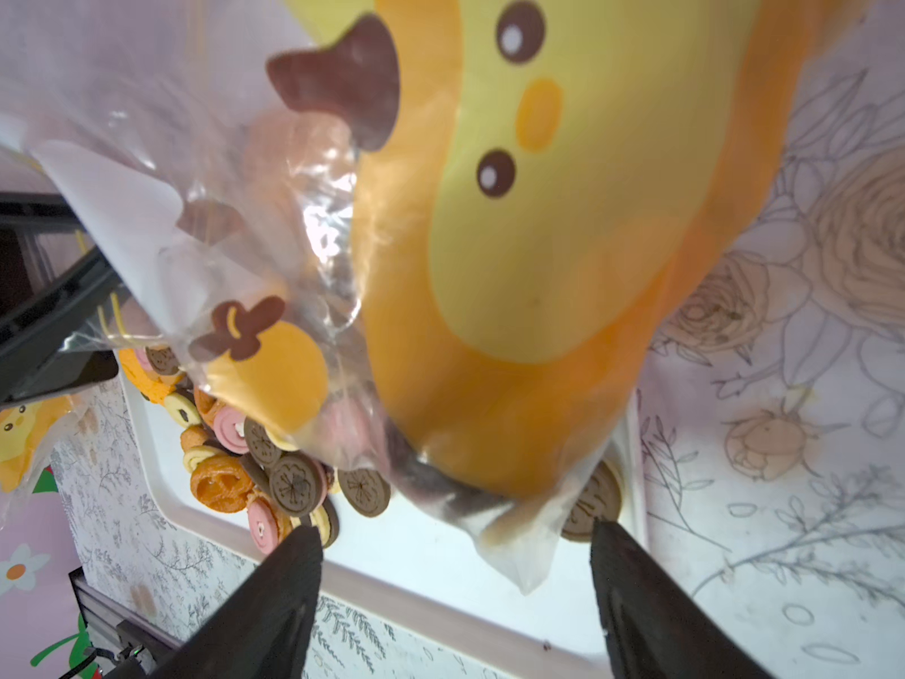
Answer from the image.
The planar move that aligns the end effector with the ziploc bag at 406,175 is 1 cm left and 8 cm up.
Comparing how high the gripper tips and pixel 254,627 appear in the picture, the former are higher.
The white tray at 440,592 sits 11 cm from the gripper's fingertips.
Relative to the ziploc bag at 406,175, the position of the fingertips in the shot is lower.
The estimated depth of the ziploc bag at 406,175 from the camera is 7 cm.
